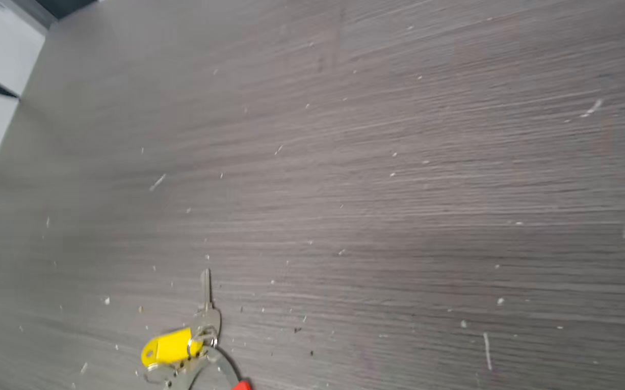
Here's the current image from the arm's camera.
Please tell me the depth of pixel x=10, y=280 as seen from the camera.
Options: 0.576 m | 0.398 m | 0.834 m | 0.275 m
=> 0.398 m
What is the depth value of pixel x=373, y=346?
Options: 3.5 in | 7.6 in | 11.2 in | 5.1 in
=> 7.6 in
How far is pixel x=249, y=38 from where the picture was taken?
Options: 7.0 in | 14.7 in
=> 14.7 in
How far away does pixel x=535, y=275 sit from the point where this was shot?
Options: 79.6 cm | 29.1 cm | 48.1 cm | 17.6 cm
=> 17.6 cm
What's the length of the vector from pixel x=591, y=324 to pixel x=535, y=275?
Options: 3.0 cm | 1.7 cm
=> 3.0 cm
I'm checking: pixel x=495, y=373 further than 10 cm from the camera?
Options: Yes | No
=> Yes
